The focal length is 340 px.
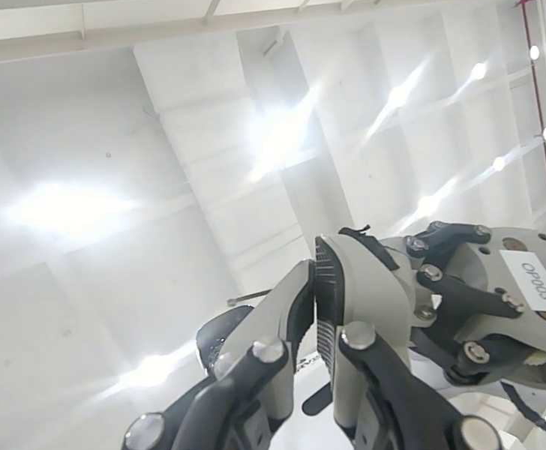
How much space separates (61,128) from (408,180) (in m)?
3.22

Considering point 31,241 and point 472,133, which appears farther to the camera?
point 472,133

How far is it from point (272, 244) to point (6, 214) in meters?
1.72

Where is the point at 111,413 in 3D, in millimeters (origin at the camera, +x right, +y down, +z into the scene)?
(-1121, 1347, 2409)

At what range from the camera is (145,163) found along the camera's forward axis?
8.631ft

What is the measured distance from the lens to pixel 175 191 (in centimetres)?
269.1

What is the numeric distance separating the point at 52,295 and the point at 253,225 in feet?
4.63

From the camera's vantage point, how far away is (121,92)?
8.682 ft

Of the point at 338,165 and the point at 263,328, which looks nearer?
the point at 263,328

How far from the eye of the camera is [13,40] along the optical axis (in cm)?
208.6

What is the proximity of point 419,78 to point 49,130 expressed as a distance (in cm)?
364.0

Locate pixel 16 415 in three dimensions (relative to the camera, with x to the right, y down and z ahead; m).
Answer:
(-1.568, 1.204, 2.203)

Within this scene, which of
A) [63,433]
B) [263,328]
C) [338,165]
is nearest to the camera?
[263,328]

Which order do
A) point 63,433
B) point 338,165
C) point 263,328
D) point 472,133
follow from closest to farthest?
1. point 263,328
2. point 63,433
3. point 338,165
4. point 472,133

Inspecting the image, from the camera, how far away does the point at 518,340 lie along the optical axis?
125mm

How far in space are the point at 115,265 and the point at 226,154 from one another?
1.14 m

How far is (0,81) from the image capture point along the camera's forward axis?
2361 mm

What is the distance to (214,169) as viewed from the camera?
2.65 meters

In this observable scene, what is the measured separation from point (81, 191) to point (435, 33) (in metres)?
4.13

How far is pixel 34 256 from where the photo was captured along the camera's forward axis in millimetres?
2300

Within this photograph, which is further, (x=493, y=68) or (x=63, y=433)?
(x=493, y=68)

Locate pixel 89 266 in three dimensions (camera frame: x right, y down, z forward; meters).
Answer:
(-1.232, 0.306, 2.451)

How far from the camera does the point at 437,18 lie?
13.030 ft
